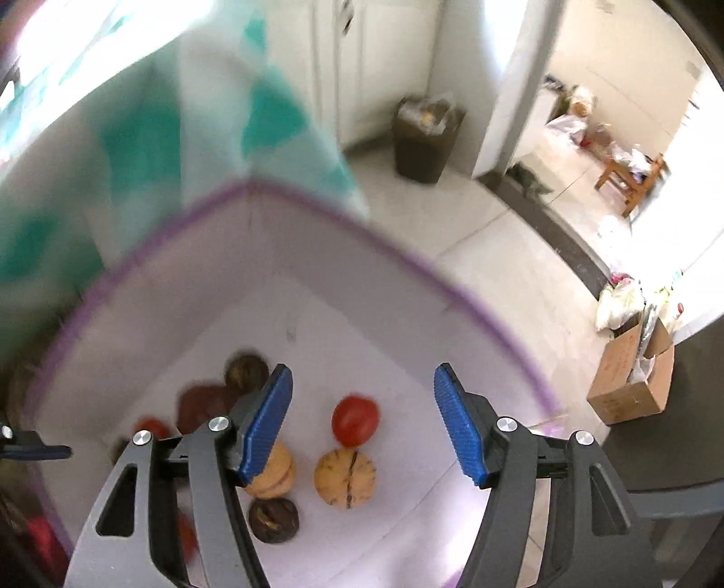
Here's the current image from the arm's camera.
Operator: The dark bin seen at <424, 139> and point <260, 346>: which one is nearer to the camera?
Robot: Point <260, 346> is nearer.
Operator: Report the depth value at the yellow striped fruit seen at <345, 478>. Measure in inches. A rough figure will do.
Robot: It's 6in away.
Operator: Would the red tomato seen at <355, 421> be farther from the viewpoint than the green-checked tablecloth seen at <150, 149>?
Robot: Yes
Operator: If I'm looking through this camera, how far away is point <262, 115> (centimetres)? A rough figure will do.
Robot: 14cm from the camera.
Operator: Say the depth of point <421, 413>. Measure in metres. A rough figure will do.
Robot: It's 0.21m away.
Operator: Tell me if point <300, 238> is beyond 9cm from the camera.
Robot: Yes
